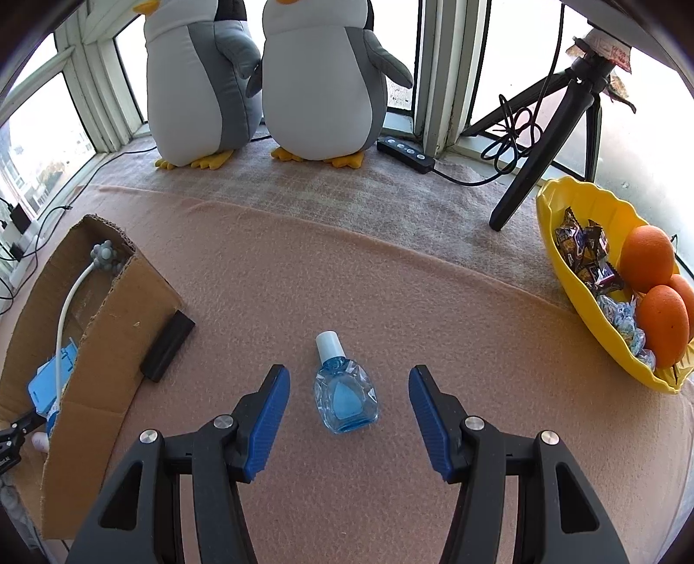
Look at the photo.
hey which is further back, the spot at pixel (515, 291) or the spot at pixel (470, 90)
the spot at pixel (470, 90)
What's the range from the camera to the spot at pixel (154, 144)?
357 mm
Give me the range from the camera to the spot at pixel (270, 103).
206 mm
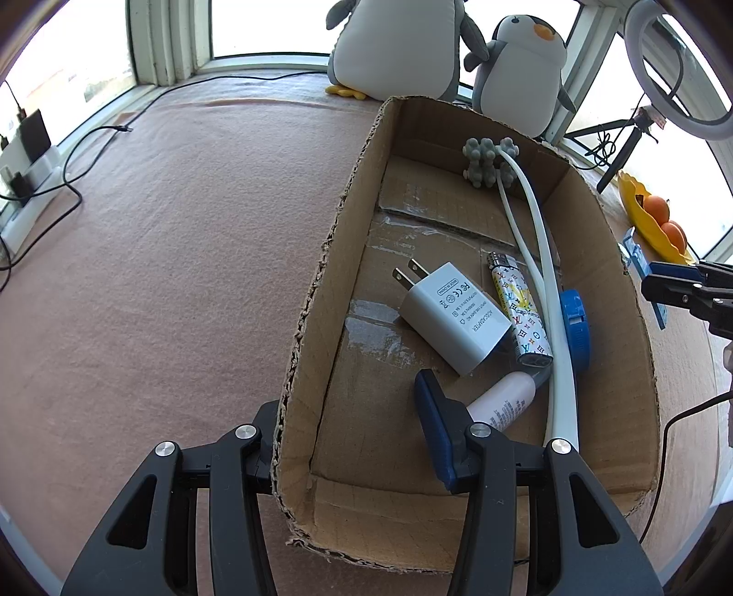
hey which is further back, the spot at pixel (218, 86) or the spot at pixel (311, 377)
the spot at pixel (218, 86)
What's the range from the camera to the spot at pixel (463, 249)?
178 mm
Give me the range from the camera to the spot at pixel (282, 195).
186 mm
